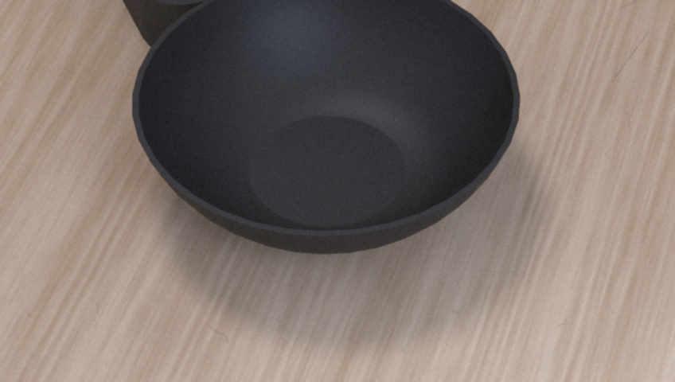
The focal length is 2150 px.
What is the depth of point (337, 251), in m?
0.93
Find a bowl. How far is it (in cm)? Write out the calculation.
Position in the image: (325, 117)
Edges: (135, 127), (515, 127)
Size in pixels = 515 - 135 = 380 px
Actual size ~ 16.8 cm
Distance from the camera = focal length * actual size / size in pixels = 2150 * 16.8 / 380 = 95.1 cm
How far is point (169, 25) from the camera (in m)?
1.05
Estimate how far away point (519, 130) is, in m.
1.03
